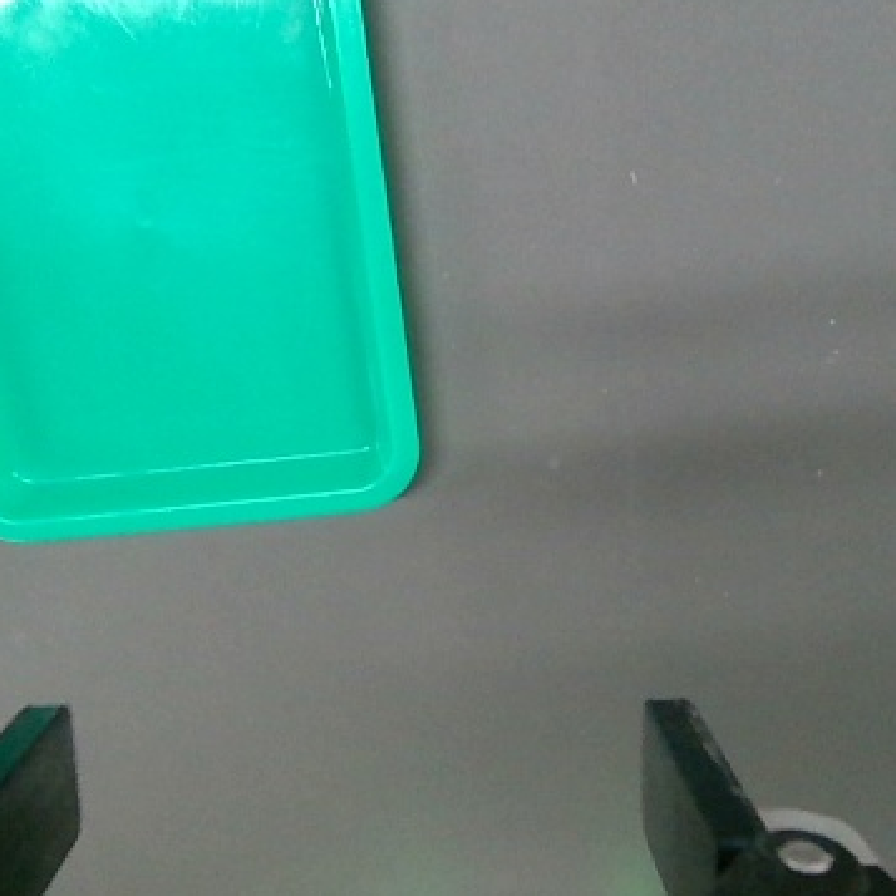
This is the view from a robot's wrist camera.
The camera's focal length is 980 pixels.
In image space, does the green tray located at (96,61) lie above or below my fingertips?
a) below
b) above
b

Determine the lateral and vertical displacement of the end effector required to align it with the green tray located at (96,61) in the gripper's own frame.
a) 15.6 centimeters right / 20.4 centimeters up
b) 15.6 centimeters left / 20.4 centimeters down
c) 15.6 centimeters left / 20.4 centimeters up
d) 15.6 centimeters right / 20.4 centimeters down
c

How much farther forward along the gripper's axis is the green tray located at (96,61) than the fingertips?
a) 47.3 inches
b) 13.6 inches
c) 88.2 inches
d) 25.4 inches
b

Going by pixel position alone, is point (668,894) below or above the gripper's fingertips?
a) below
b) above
a

